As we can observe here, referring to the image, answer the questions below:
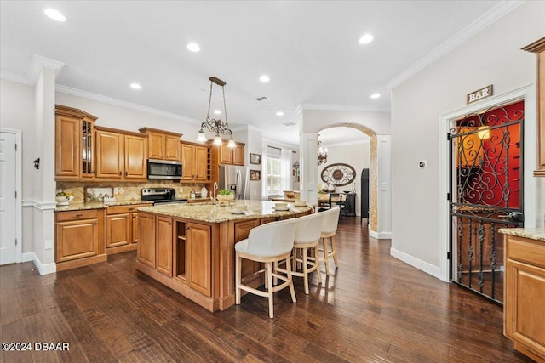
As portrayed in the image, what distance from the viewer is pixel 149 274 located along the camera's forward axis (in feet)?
10.1

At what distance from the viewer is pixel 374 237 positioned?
17.1 feet

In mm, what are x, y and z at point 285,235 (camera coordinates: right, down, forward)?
(129, 534, 2246)

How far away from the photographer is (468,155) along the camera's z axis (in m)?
2.95

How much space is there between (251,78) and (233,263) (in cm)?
287

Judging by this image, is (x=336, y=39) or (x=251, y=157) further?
(x=251, y=157)

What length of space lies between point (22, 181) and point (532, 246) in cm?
612

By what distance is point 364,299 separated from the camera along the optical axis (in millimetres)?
2480

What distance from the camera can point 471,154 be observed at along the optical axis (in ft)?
9.36

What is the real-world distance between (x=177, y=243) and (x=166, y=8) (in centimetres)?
250

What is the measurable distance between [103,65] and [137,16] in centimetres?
141

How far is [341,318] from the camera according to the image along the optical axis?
7.00 ft

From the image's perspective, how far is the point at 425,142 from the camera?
3238mm

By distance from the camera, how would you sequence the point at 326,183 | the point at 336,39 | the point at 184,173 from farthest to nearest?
the point at 326,183, the point at 184,173, the point at 336,39

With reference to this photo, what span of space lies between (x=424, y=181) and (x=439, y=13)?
1992 mm

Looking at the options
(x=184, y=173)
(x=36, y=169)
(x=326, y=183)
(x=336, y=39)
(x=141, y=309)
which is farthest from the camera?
(x=326, y=183)

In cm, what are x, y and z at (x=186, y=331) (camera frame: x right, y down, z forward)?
(-73, 128, 195)

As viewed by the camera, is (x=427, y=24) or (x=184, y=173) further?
(x=184, y=173)

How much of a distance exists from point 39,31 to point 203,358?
149 inches

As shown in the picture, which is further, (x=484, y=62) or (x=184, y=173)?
(x=184, y=173)

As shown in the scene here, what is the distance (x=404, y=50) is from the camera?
2.98 m

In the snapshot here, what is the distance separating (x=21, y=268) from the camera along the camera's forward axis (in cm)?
338

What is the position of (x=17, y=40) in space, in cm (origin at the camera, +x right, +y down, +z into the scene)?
(-307, -170, 276)
